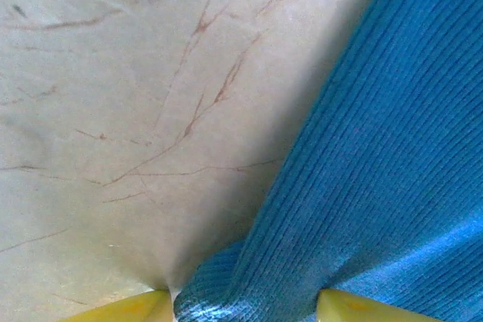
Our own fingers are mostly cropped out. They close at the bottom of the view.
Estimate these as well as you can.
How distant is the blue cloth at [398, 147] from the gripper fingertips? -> 6 centimetres.
